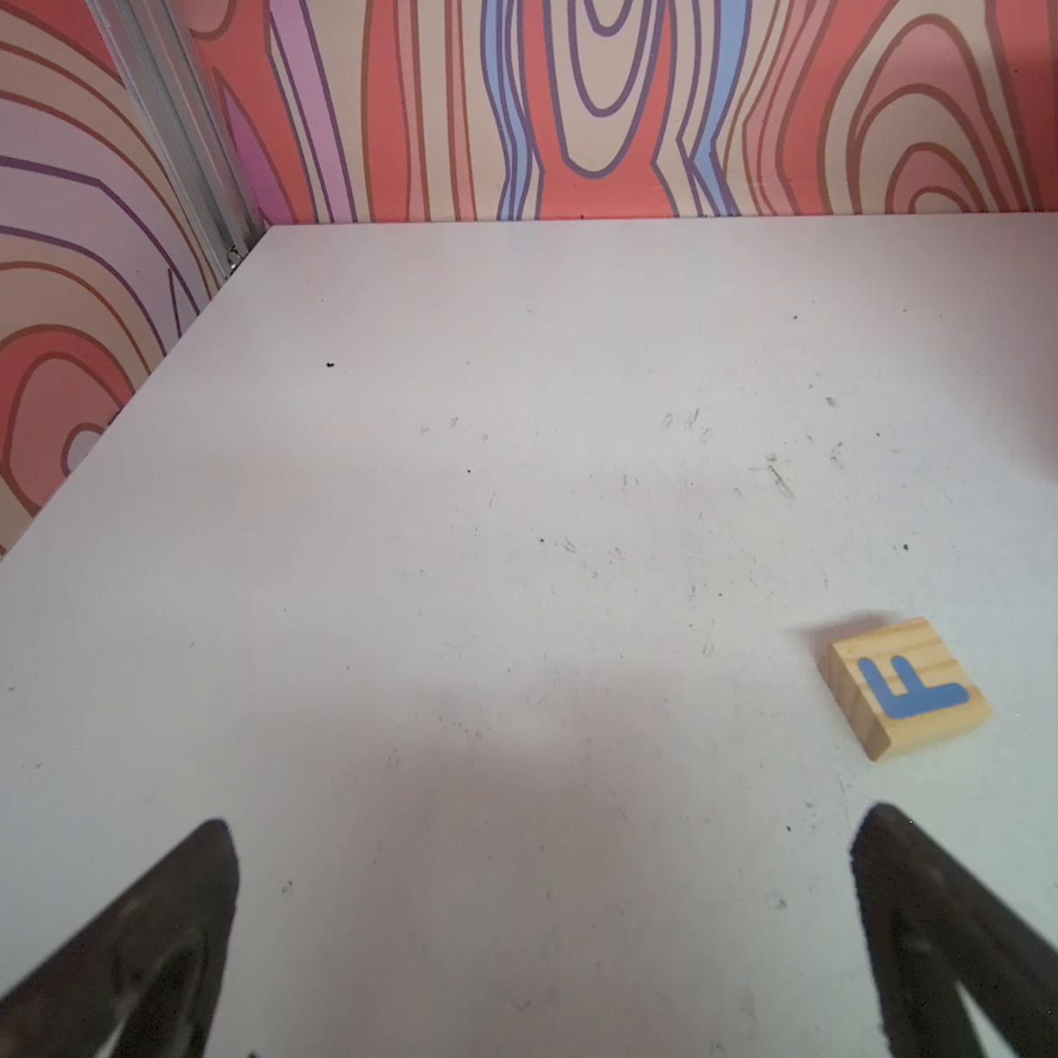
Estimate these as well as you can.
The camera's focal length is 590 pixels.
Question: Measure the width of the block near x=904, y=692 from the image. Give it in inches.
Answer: 1.3 in or so.

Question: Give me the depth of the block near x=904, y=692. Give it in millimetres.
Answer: It's 159 mm away.

